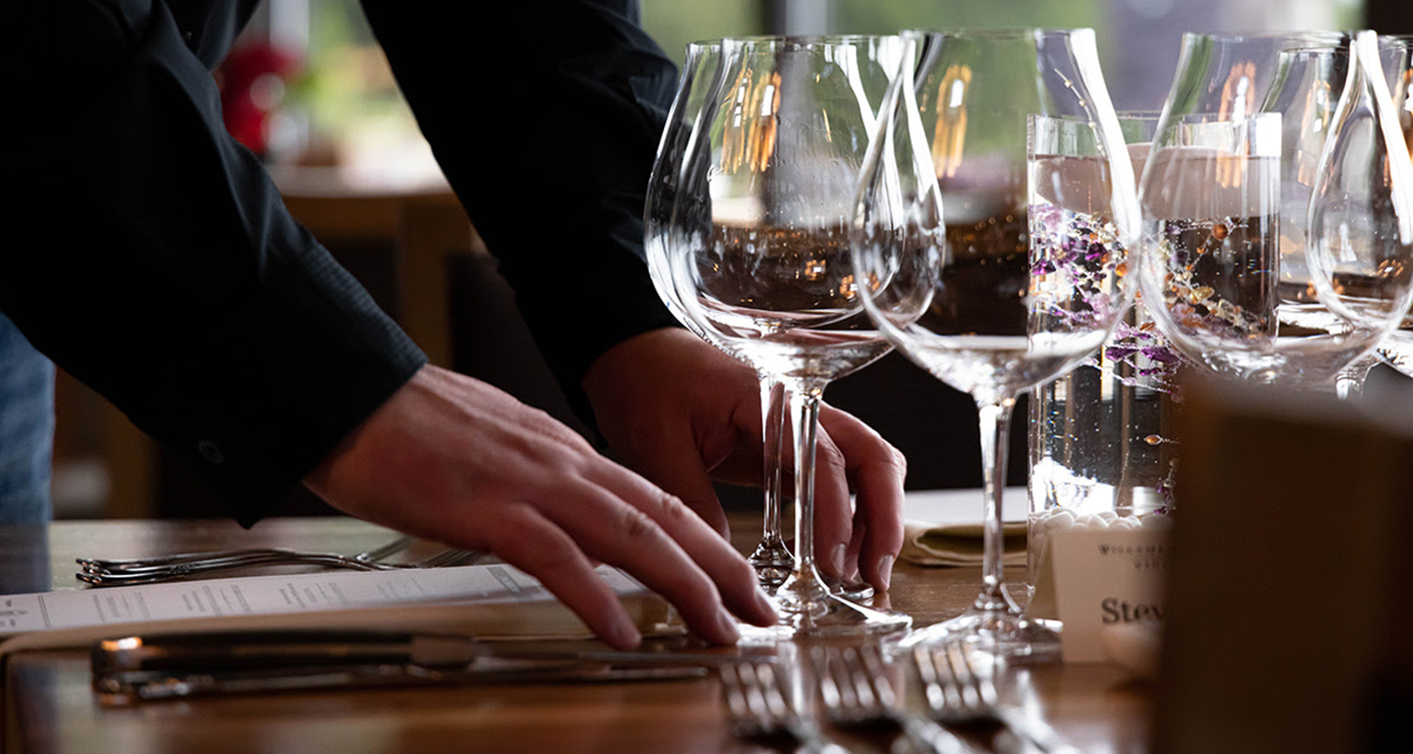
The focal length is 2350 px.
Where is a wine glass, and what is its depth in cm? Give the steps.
Location: (997, 251)
Edge pixels: (988, 649), (1000, 30)
Span in the image = √((1000 - 988)² + (649 - 30)²) = 619 px
True span ≈ 20.8 cm
Distance from the camera = focal length · true span / span in the image = 2350 · 20.8 / 619 = 79.0 cm
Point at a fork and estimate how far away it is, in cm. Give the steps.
Location: (267, 561)
Edge pixels: (75, 575), (482, 555)
Span in the image = √((482 - 75)² + (575 - 555)²) = 407 px
True span ≈ 16.7 cm
Distance from the camera = focal length · true span / span in the image = 2350 · 16.7 / 407 = 96.4 cm
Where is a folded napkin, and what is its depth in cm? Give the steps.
Location: (958, 527)
Edge pixels: (904, 531), (1025, 522)
Span in the image = √((1025 - 904)² + (531 - 522)²) = 121 px
True span ≈ 5.4 cm
Distance from the camera = focal length · true span / span in the image = 2350 · 5.4 / 121 = 104.9 cm
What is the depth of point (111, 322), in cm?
88.3
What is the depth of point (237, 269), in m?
0.89
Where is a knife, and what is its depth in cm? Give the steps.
Location: (358, 652)
Edge pixels: (92, 652), (771, 658)
Span in the image = √((771 - 92)² + (658 - 652)²) = 679 px
True span ≈ 22.1 cm
Distance from the camera = focal length · true span / span in the image = 2350 · 22.1 / 679 = 76.5 cm
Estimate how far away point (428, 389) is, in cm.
86.8
